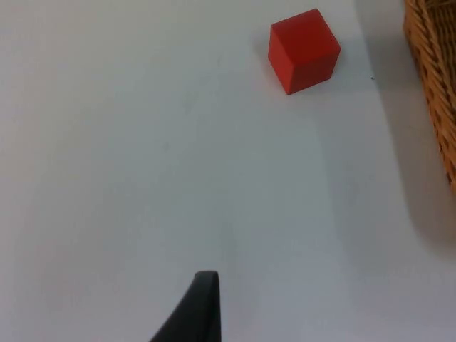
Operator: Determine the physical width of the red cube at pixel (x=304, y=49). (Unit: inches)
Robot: My estimate is 2.5 inches.
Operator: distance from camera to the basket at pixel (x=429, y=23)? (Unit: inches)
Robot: Estimated at 14.7 inches.
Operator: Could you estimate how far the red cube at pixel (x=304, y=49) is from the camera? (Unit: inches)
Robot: About 15.4 inches.
